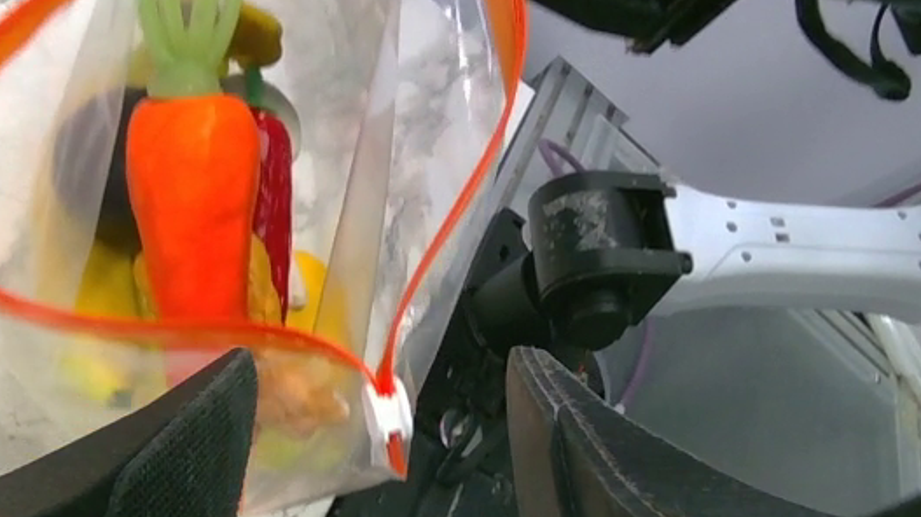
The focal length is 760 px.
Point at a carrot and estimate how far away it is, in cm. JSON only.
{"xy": [191, 156], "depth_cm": 21.1}
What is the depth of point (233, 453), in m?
0.124
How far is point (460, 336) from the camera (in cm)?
48.2
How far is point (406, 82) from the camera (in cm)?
20.5
